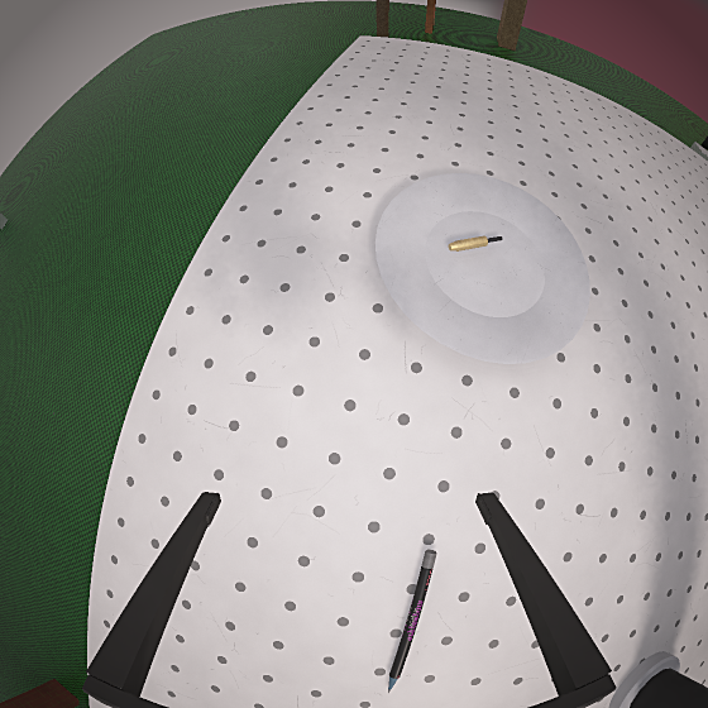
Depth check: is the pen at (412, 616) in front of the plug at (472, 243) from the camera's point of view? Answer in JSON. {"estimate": true}
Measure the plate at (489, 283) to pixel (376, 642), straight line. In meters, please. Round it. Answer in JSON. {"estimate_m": 0.29}
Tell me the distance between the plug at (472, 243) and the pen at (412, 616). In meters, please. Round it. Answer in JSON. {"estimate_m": 0.29}
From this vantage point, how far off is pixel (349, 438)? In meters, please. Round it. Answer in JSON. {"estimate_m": 0.23}
